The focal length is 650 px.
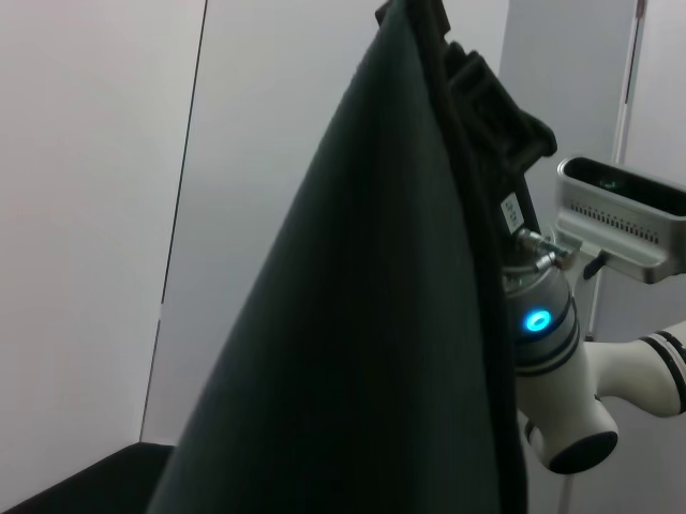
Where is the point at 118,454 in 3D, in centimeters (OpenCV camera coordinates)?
(-26.1, 23.5, 79.1)

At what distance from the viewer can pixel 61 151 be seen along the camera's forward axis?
61.7 cm

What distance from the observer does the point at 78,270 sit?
671mm

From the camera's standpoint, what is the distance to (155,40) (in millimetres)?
764

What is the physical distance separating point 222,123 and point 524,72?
691mm

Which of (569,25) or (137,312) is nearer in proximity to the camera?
(137,312)

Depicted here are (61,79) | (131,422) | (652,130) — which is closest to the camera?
(61,79)

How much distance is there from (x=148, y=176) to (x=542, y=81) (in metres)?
0.841

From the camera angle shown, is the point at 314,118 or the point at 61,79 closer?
the point at 61,79

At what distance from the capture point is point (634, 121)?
50.75 inches

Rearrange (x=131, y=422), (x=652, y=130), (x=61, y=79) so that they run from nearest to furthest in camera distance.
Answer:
(x=61, y=79) → (x=131, y=422) → (x=652, y=130)

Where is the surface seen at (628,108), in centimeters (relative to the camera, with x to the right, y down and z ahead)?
(57.8, -29.9, 130.2)

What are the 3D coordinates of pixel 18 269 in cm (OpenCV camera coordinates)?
(-27.8, 0.8, 57.8)

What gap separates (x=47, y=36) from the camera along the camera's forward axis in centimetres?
57.5

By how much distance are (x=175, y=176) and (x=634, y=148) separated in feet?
2.924

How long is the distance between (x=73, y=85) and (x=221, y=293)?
33.4 cm

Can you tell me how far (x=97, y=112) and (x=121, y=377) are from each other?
31.7cm

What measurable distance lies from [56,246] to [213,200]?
270mm

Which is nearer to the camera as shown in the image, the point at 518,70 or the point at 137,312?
the point at 137,312

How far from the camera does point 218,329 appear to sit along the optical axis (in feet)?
2.824

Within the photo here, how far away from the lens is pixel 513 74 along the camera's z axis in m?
1.283

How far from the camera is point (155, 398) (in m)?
0.864

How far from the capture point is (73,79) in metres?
0.619
